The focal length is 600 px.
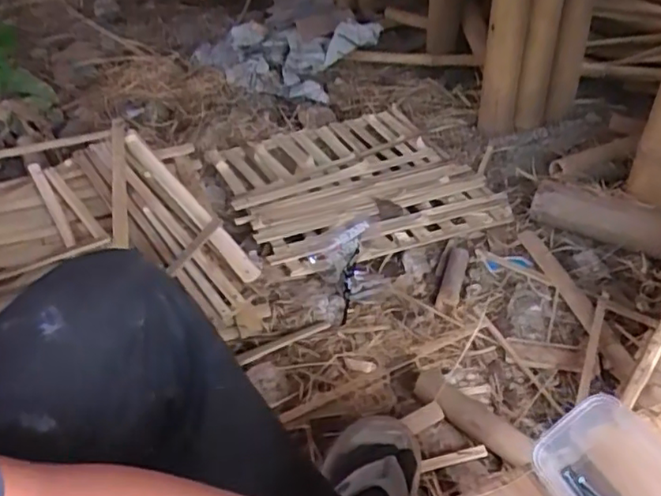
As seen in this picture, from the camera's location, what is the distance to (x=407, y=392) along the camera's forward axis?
920mm

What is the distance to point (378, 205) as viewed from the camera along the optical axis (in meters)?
1.237

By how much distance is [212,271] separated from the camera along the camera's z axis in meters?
0.961

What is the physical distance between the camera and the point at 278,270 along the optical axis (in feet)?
3.499

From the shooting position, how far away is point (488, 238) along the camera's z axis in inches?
47.35

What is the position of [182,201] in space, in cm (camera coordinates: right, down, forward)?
(-25.2, -7.9, 103.4)

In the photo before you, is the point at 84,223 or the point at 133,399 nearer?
the point at 133,399

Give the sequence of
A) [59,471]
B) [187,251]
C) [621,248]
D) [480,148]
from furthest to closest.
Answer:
[480,148] → [621,248] → [187,251] → [59,471]

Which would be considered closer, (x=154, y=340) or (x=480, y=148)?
(x=154, y=340)

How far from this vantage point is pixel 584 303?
1.051m

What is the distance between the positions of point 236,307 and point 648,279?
74.3 centimetres

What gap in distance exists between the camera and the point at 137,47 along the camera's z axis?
1.576 meters

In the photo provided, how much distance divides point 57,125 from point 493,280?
99.5 centimetres

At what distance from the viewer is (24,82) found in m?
1.332

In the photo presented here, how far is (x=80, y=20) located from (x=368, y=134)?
0.827 metres

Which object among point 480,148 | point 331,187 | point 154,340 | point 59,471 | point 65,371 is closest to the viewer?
point 59,471

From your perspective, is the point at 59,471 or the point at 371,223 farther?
the point at 371,223

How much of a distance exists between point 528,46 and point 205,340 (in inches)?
49.22

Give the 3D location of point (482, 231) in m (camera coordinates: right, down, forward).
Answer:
(0.307, -0.033, 1.214)

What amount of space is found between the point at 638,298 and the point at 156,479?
1.011m

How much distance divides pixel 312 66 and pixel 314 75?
0.060 m

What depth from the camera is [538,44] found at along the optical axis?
1459 millimetres

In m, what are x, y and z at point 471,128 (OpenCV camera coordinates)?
(0.375, -0.317, 1.598)
